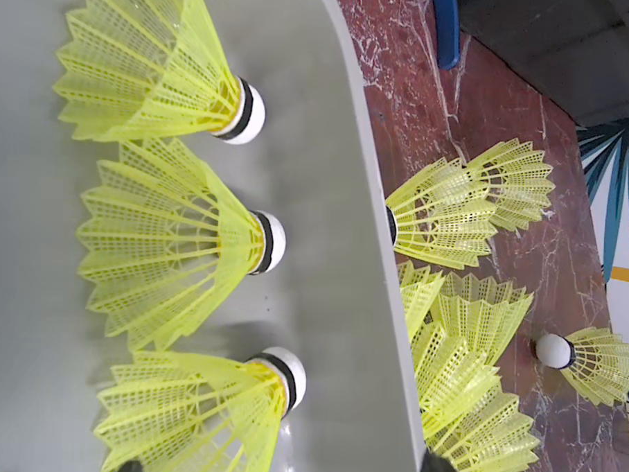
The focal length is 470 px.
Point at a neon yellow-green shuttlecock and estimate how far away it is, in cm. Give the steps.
Position in the image: (439, 208)
Opposite edges: (435, 161), (448, 266)
Apparent span = √((448 − 435)² + (266 − 161)²) = 106 px
Real span ≈ 5.8 cm
Distance from the camera = focal length × real span ÷ apparent span = 470 × 5.8 ÷ 106 = 25.7 cm
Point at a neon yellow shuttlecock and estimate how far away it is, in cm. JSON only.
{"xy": [148, 81], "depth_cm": 15.3}
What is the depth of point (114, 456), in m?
0.161
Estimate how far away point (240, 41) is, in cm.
20.4
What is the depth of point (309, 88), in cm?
19.8
